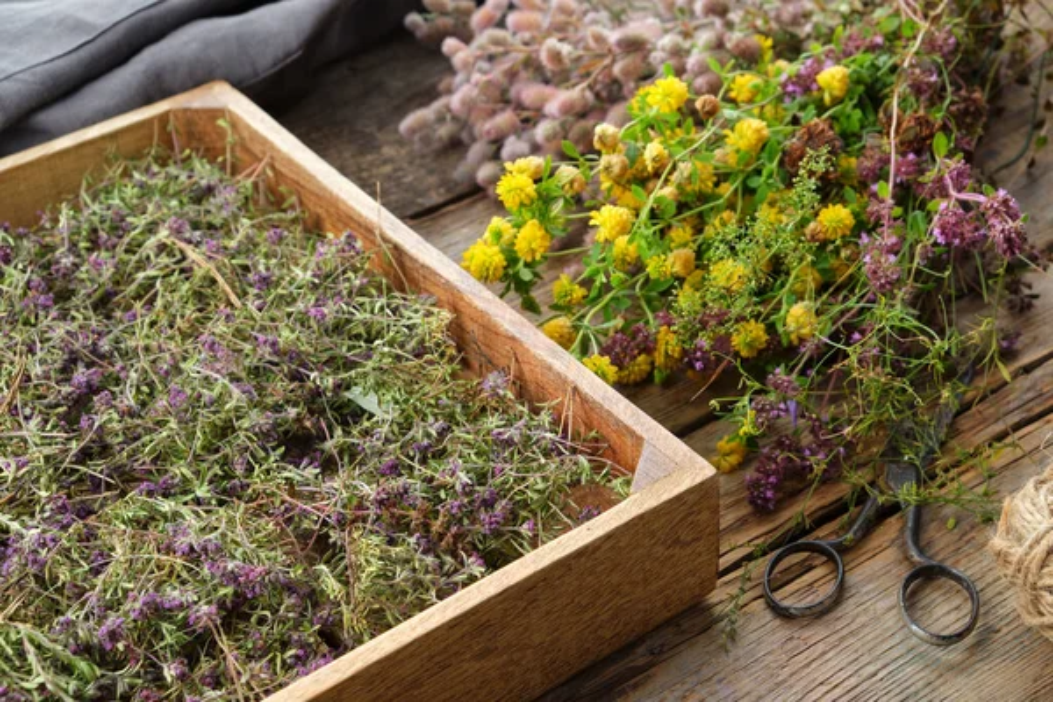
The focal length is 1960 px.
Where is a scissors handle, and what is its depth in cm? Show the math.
Location: (932, 574)
Endpoints: (908, 508), (955, 643)
Span in the image = sqrt((955 - 908)**2 + (643 - 508)**2) = 143 px
Actual span ~ 6.3 cm
Depth = focal length * actual span / span in the image = 1960 * 6.3 / 143 = 86.3 cm
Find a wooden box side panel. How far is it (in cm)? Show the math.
Location: (437, 278)
Endpoints: (195, 109), (706, 467)
Span in the image = sqrt((706 - 195)**2 + (467 - 109)**2) = 624 px
Actual span ~ 29.0 cm
Depth = focal length * actual span / span in the image = 1960 * 29.0 / 624 = 91.1 cm
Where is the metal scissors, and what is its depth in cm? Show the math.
Location: (911, 530)
Endpoints: (816, 615), (971, 369)
Span in the image = sqrt((971 - 816)**2 + (615 - 369)**2) = 291 px
Actual span ~ 13.4 cm
Depth = focal length * actual span / span in the image = 1960 * 13.4 / 291 = 90.3 cm
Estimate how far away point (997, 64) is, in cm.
109.0
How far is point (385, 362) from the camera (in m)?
0.879
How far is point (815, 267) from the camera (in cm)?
94.7
